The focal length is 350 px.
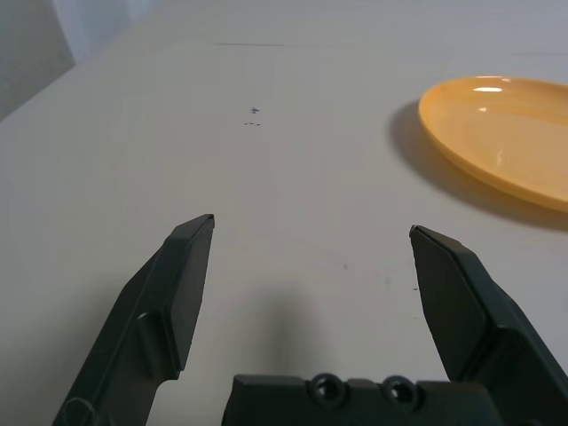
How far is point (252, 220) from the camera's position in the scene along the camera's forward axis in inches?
8.48

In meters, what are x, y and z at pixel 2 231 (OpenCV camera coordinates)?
(-0.174, 0.010, 0.214)

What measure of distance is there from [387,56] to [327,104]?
13.7cm

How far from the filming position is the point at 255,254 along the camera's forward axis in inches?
7.72

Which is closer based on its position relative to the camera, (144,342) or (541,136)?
(144,342)

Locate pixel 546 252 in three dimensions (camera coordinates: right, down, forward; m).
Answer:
(0.144, 0.020, 0.191)

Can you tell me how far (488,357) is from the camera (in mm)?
82

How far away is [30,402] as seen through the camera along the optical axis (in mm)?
142

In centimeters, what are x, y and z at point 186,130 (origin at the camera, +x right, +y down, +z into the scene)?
(-8.2, -7.1, 29.5)

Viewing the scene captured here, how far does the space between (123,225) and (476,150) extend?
0.826 feet

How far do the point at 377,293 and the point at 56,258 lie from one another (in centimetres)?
17.7

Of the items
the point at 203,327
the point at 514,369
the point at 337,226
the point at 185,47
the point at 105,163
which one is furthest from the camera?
the point at 185,47

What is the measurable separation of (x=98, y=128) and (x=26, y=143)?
56 mm

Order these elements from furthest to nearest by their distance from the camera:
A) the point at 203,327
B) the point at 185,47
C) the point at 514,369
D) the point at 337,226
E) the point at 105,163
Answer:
the point at 185,47 → the point at 105,163 → the point at 337,226 → the point at 203,327 → the point at 514,369

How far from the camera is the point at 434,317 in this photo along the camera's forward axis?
0.105 metres

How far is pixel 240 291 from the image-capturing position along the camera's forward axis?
7.04 inches

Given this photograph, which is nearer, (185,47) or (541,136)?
(541,136)

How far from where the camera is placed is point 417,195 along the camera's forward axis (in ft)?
0.748

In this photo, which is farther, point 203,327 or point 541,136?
point 541,136

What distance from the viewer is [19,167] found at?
0.263 meters

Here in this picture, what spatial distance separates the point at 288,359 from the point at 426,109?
232 millimetres

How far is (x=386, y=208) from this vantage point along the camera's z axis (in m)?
0.221

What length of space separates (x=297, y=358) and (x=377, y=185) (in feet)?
0.429
